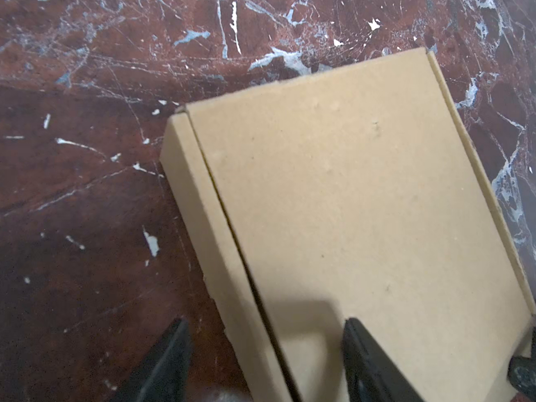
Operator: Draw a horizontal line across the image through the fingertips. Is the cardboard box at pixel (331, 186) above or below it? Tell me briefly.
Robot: The cardboard box at pixel (331, 186) appears above the fingertips in the image.
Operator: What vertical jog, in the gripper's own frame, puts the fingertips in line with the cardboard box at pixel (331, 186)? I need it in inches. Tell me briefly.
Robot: The gripper should go 1.4 inches up.
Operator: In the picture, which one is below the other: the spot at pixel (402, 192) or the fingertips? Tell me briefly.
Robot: The fingertips appear below the spot at pixel (402, 192) in the picture.
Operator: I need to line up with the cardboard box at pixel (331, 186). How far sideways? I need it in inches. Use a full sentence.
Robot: The left/right displacement of the cardboard box at pixel (331, 186) relative to the tool tip is 1.0 inches to the right.
